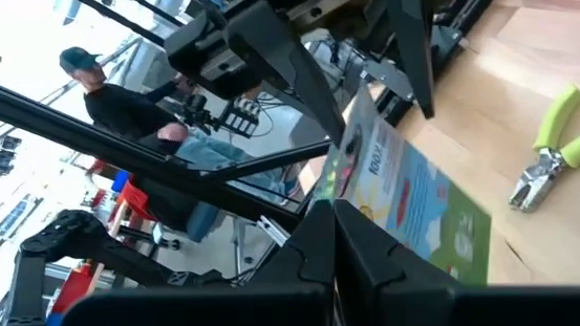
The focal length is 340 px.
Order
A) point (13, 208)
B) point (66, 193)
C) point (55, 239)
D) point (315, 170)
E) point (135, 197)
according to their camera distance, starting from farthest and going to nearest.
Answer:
1. point (66, 193)
2. point (13, 208)
3. point (135, 197)
4. point (315, 170)
5. point (55, 239)

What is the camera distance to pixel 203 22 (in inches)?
7.62

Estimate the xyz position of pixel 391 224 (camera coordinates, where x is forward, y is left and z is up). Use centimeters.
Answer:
(12.7, -3.8, -2.3)

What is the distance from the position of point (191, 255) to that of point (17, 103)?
162.70 inches

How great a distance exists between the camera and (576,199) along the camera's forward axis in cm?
29.1

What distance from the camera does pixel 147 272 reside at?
2.238ft

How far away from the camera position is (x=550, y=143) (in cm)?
31.6

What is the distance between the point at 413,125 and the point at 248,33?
0.410m

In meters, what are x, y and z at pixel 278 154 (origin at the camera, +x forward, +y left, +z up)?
(0.561, 0.018, 0.014)

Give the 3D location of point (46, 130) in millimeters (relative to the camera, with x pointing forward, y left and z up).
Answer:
(481, 337, 45)

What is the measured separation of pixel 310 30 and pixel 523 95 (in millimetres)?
317

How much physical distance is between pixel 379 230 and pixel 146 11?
2871 millimetres

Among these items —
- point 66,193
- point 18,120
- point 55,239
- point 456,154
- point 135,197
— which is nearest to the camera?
point 456,154

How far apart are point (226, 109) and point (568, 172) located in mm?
1752

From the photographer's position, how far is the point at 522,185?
0.323 m

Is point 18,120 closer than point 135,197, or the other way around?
point 18,120

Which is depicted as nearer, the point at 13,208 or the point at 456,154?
the point at 456,154

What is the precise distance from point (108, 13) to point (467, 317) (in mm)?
1992

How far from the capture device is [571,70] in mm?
342

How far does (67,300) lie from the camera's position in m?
3.084

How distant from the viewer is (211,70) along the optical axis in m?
0.207

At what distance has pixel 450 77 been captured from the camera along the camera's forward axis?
49.7cm

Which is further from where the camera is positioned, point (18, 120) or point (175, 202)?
point (175, 202)
